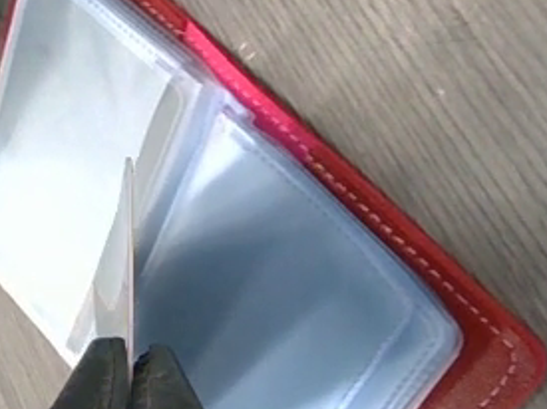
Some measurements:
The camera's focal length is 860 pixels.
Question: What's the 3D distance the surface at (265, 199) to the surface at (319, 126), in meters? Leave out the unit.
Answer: 0.017

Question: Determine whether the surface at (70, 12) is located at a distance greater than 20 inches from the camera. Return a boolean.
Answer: False

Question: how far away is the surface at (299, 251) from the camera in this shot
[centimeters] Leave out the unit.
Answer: 16.7

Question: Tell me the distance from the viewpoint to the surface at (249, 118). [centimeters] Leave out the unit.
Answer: 17.6

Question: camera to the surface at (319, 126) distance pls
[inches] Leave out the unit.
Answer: 6.7

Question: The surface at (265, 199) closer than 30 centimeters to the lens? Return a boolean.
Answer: True

